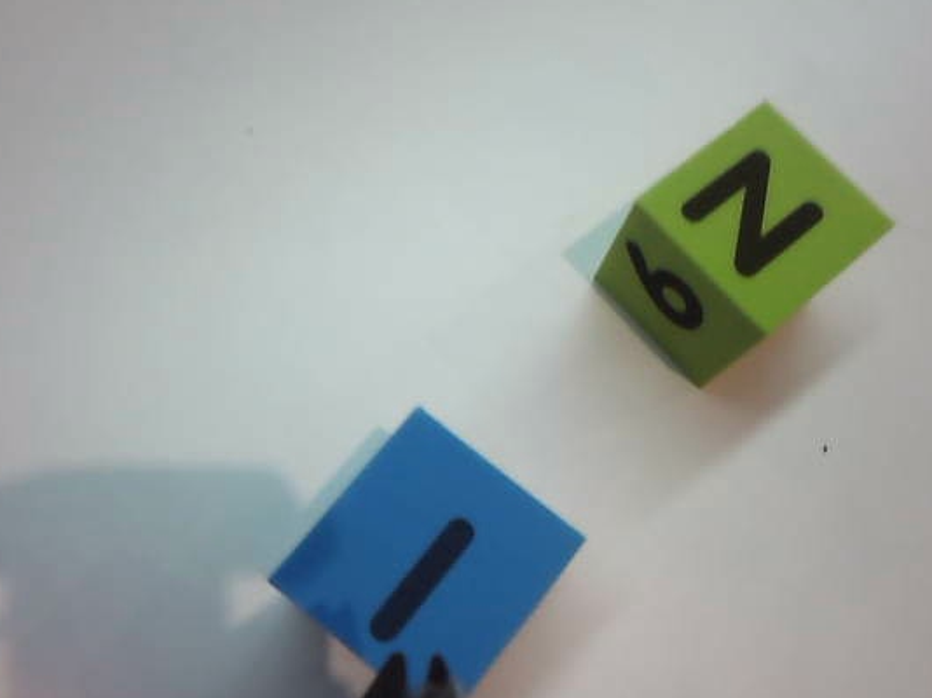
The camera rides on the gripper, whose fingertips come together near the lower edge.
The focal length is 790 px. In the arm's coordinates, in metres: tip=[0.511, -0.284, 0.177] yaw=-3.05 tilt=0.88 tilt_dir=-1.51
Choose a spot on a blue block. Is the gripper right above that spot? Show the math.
Blue block: at (428, 574)
Spot straight below the gripper: (437, 683)
Error right in the picture ≈ -0.002 m
Error up in the picture ≈ 0.022 m
Picture right, in the arm's axes = (cos(yaw), sin(yaw)) = (cos(-3.05), sin(-3.05)) = (-0.996, -0.091)
Picture up, in the arm's axes = (-sin(yaw), cos(yaw)) = (0.091, -0.996)
Move = error right × picture right + error up × picture up = -0.002 × (-0.996, -0.091) + 0.022 × (0.091, -0.996) = (0.004, -0.022) m
Target = tip + move = (0.511, -0.284) + (0.004, -0.022) = (0.515, -0.306) m
Distance to move = √(0.004² + (-0.022)²) = 0.022 m
Lined up (within 0.02 m)? 0.022 ≥ 0.02, so no
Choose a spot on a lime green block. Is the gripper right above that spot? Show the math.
Lime green block: at (739, 238)
Spot straight below the gripper: (437, 683)
Error right in the picture ≈ 0.074 m
Error up in the picture ≈ 0.109 m
Picture right, in the arm's axes = (cos(yaw), sin(yaw)) = (cos(-3.05), sin(-3.05)) = (-0.996, -0.091)
Picture up, in the arm's axes = (-sin(yaw), cos(yaw)) = (0.091, -0.996)
Move = error right × picture right + error up × picture up = 0.074 × (-0.996, -0.091) + 0.109 × (0.091, -0.996) = (-0.064, -0.115) m
Target = tip + move = (0.511, -0.284) + (-0.064, -0.115) = (0.447, -0.399) m
Distance to move = √((-0.064)² + (-0.115)²) = 0.132 m
Lined up (within 0.02 m)? 0.132 ≥ 0.02, so no
